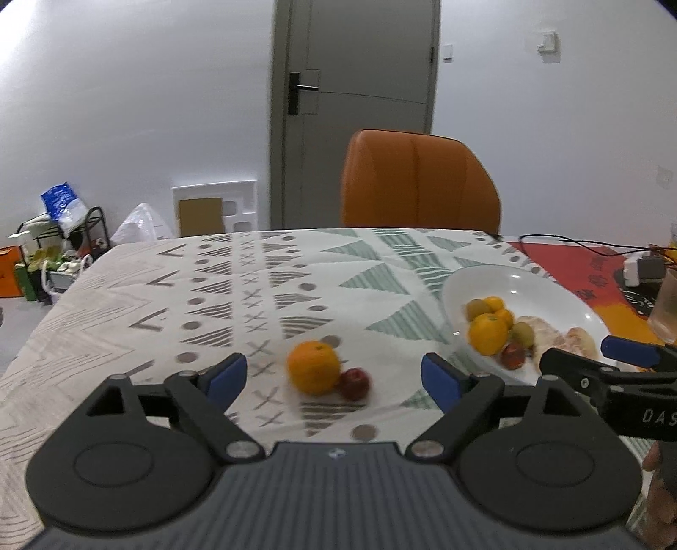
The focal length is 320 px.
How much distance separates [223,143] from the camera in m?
1.430

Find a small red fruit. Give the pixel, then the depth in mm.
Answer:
(354, 383), 222 mm

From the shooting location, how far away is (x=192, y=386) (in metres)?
0.085

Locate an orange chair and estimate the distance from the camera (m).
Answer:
(419, 186), 0.790 m

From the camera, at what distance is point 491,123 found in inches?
43.76

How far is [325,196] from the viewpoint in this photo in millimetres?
1685

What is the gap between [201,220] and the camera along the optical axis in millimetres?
1540

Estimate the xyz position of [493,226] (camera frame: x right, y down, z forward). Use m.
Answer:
(0.436, -0.154, 0.787)

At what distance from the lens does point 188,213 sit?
1.505 meters

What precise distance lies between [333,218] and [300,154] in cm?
41.0

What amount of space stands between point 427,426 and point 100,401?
205 mm

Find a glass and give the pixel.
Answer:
(669, 305)

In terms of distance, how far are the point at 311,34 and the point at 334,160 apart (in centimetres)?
71.7

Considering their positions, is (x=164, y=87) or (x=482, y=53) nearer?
(x=482, y=53)

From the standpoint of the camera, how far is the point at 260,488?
47 mm

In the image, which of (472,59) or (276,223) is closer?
(472,59)

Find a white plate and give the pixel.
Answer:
(550, 292)

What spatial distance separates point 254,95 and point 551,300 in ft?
5.086

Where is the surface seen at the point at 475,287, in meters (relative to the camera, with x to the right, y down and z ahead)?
(0.157, 0.006, 0.329)

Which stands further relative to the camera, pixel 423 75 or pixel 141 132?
pixel 423 75

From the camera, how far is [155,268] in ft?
1.224
